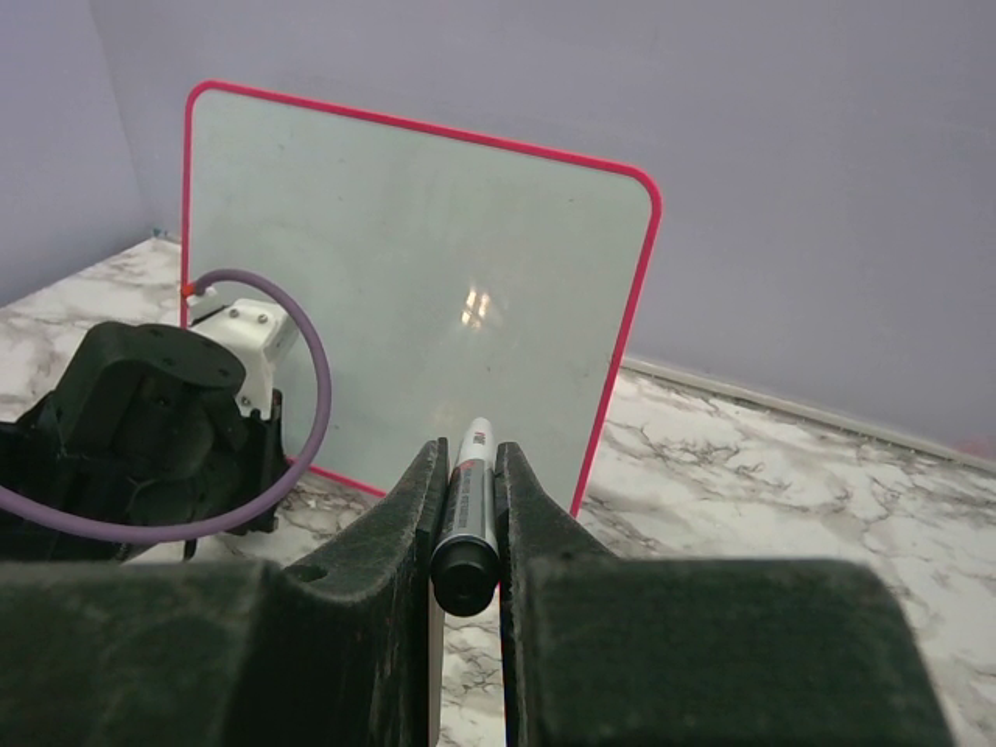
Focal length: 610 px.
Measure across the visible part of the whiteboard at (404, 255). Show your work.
Actual size ≈ 27.3 cm
Edges: (357, 484), (431, 126)
Size in pixels = √((431 - 357)² + (484 - 126)²) = 366 px
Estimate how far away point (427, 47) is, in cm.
61.3
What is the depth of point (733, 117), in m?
0.551
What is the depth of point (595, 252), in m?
0.380
